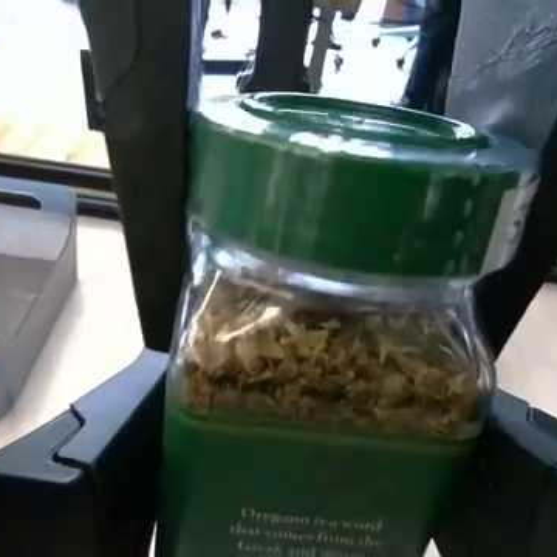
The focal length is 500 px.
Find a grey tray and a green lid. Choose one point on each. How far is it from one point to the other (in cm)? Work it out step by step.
Grey tray: pixel (28, 246), depth ≈ 46.8 cm
Green lid: pixel (353, 194), depth ≈ 5.4 cm
Difference in the image plane ≈ 20.6 cm
Depth difference = 46.8 − 5.4 = 41.4 cm
Distance = √(difference in the image plane² + depth difference²) = √(20.6² + 41.4²) = 46.2 cm
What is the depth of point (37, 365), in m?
0.386
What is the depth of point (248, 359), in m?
0.063
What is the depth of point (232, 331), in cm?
6.4
